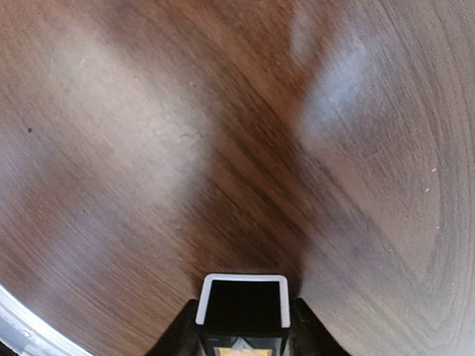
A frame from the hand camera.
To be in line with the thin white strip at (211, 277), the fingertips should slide twelve millimetres left.
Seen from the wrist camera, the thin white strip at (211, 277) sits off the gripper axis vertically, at twenty-one millimetres up.
